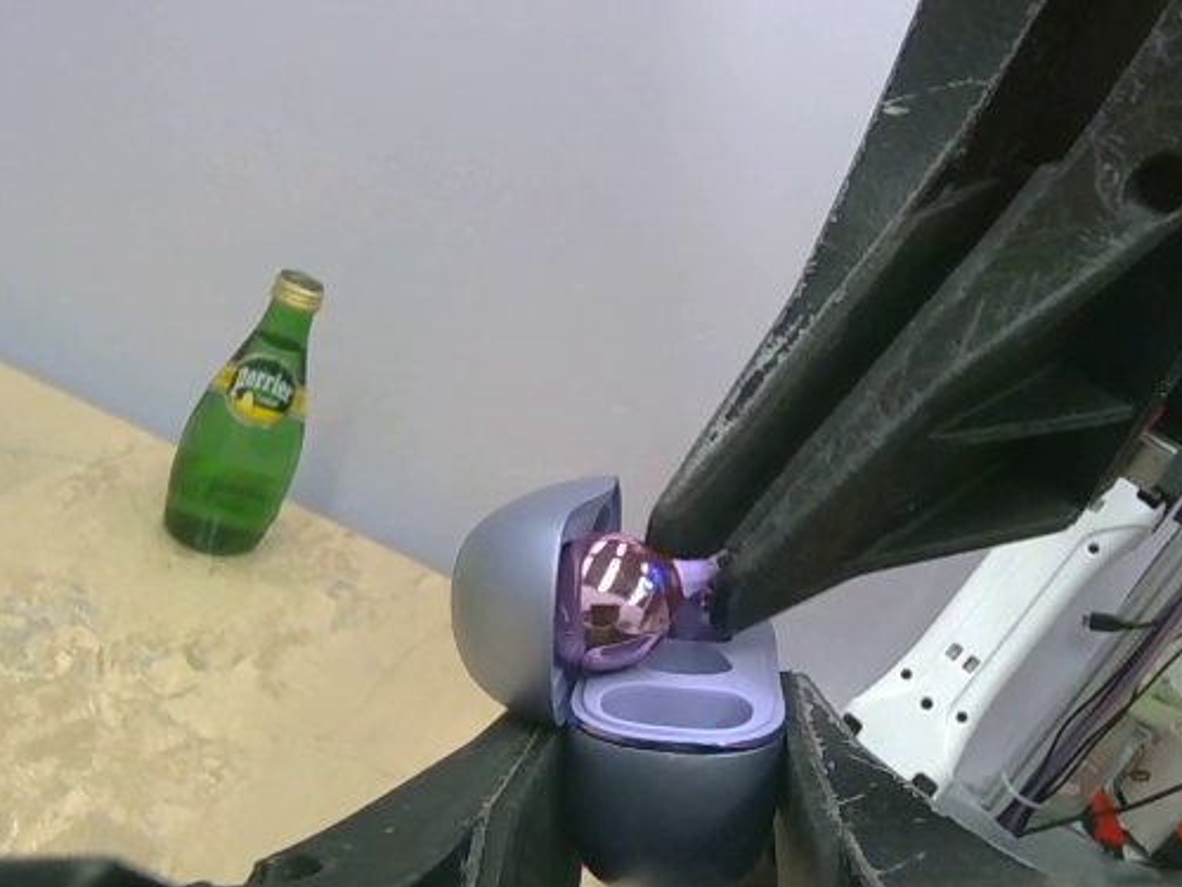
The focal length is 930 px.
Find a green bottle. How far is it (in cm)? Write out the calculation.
Pixel: (251, 415)
Edge pixels: (200, 550), (309, 277)
Apparent span = √((309 − 200)² + (550 − 277)²) = 294 px
Physical span ≈ 19.0 cm
Distance from the camera = focal length × physical span ÷ apparent span = 930 × 19.0 ÷ 294 = 60.1 cm
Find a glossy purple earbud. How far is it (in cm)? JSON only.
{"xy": [618, 597], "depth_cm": 11.8}
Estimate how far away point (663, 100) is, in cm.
63.1
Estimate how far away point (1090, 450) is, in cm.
15.1
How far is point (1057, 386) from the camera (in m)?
0.140
